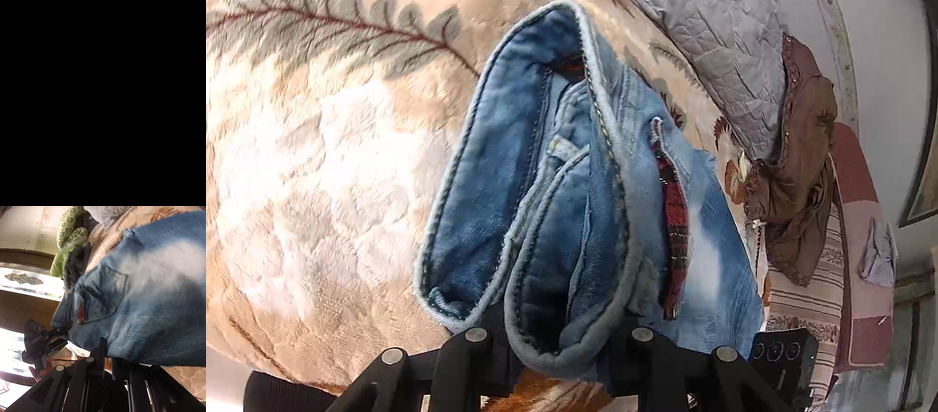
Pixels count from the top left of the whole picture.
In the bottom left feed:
> Would you say the point at (50,317) is behind the back pocket at (104,294), depth-wise, from the camera's view? Format: JSON
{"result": true}
> Along the viewing direction, how far away is the point at (103,248)? (Unit: centimeters) Format: JSON
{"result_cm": 32.7}
> Need the camera-distance difference: the point at (83,287) minus the point at (128,250). (Unit: centimeters) Format: JSON
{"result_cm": 6.5}
